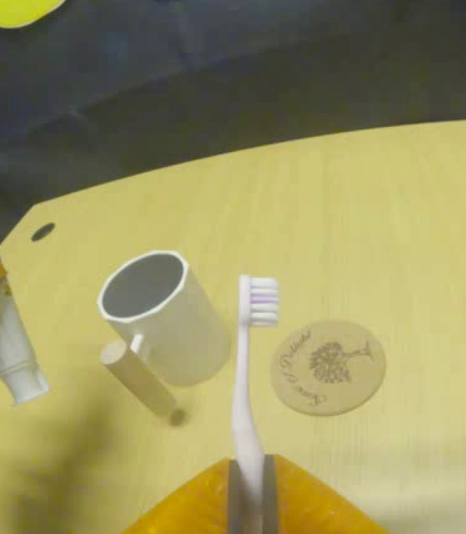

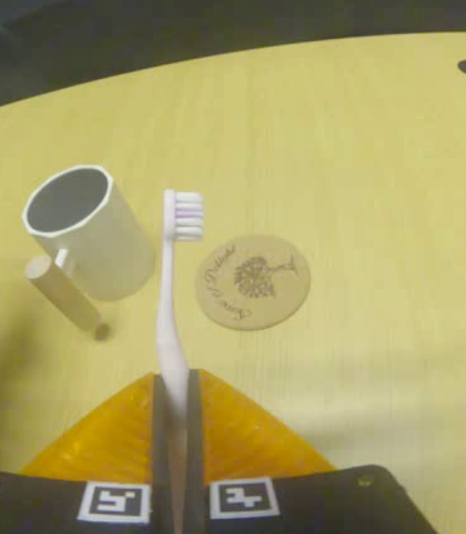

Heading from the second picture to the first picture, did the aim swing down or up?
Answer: up
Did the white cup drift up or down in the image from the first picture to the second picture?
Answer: up
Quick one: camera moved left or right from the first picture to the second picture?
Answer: right
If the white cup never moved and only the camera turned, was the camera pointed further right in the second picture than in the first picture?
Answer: yes
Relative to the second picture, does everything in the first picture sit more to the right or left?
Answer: right
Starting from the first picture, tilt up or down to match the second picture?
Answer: down
